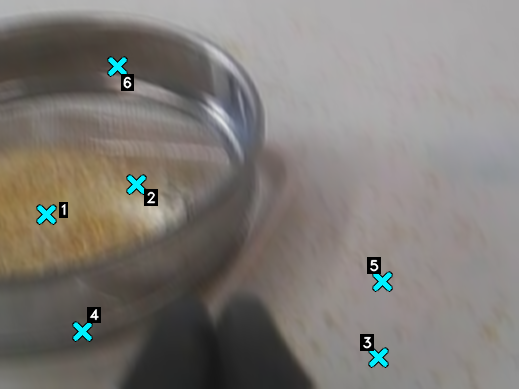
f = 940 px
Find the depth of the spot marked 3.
369 millimeters
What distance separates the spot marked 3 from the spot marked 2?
152 millimeters
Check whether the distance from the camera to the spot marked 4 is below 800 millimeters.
Yes
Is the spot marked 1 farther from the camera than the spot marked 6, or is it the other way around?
The spot marked 6
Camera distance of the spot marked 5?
405 millimeters
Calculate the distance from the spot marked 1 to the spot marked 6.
106 millimeters
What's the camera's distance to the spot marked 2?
456 millimeters
